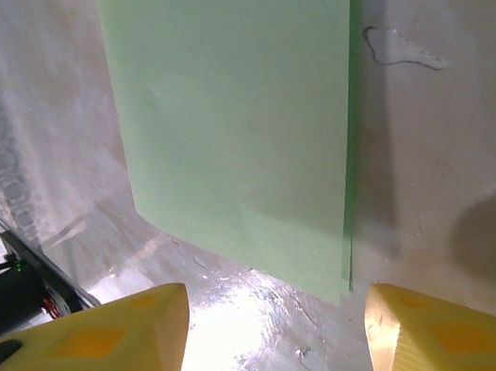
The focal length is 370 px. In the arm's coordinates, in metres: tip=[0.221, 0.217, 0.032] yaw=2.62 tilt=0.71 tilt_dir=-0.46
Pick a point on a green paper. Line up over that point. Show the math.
Green paper: pixel (230, 47)
Going straight down, the gripper lands at: (327, 255)
Gap right in the picture ≈ -0.034 m
Gap up in the picture ≈ 0.055 m
Picture right, in the arm's axes = (cos(yaw), sin(yaw)) = (cos(2.62), sin(2.62)) = (-0.867, 0.498)
Picture up, in the arm's axes = (-sin(yaw), cos(yaw)) = (-0.498, -0.867)
Move = gap right * picture right + gap up * picture up = -0.034 * (-0.867, 0.498) + 0.055 * (-0.498, -0.867) = (0.002, -0.065) m
Target = tip + move = (0.221, 0.217) + (0.002, -0.065) = (0.223, 0.152) m
Length of the move = sqrt(0.002^2 + (-0.065)^2) = 0.065 m
Already lined up (within 0.02 m)? 0.065 >= 0.02, so no
